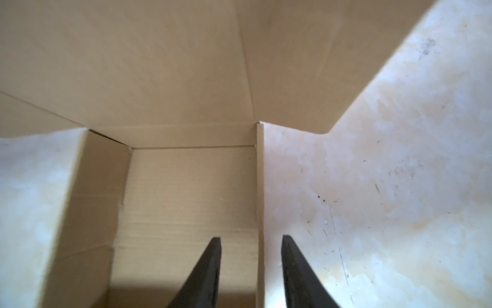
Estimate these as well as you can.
How far in the gripper's pointing direction does the paper box located at (186, 187) lie beyond the fingertips?
A: 15.5cm
B: 7.9cm
B
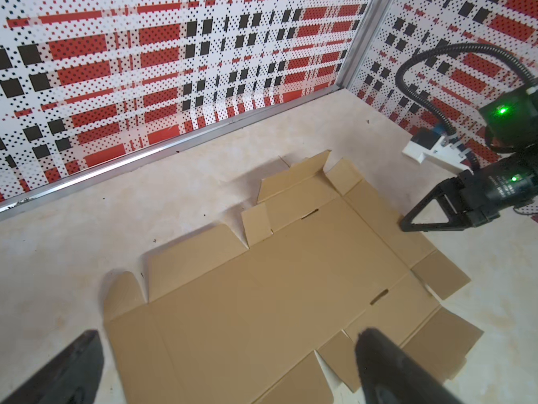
How far in the gripper's pointing direction does the blank located at (256, 307) lie beyond the fingertips?
A: 9.4cm
B: 18.6cm
B
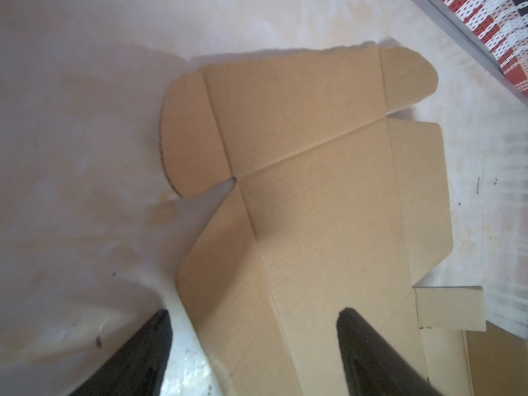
How far in the gripper's pointing direction does the cardboard located at (311, 205) lie beyond the fingertips?
A: 1.6cm
B: 5.8cm
C: 3.0cm
B
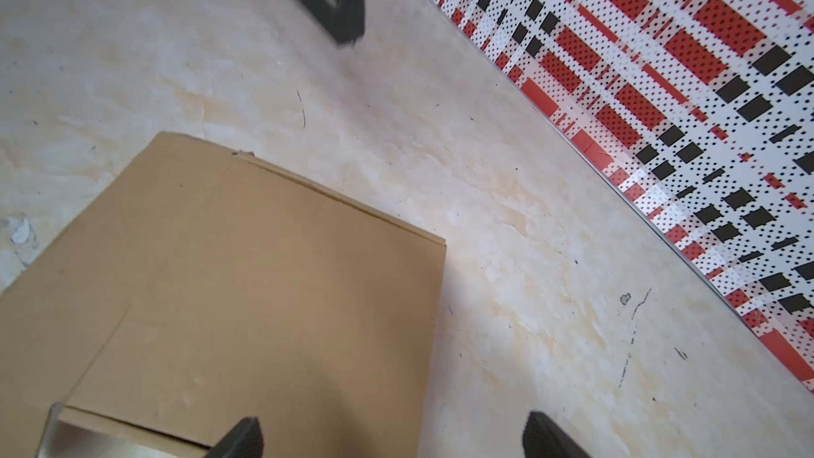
How far in the gripper's pointing direction does the box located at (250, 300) lie beyond the fingertips?
A: 3.7cm
B: 7.8cm
B
